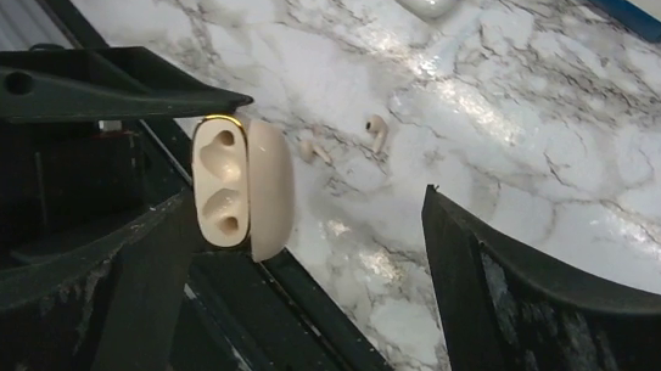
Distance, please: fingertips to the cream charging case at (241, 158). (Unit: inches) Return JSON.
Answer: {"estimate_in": 1.6}
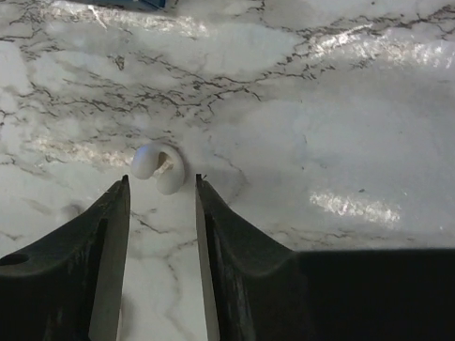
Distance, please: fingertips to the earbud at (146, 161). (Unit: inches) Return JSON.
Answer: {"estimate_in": 1.8}
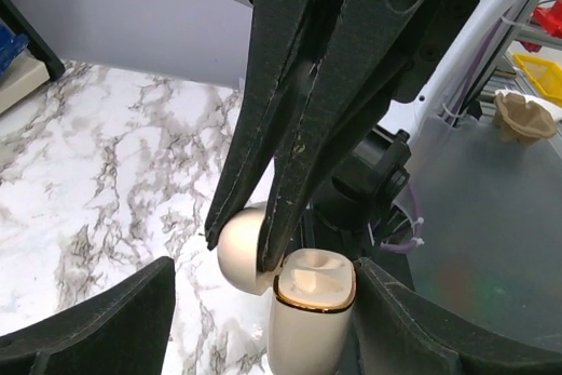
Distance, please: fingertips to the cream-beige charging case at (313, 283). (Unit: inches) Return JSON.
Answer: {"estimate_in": 1.5}
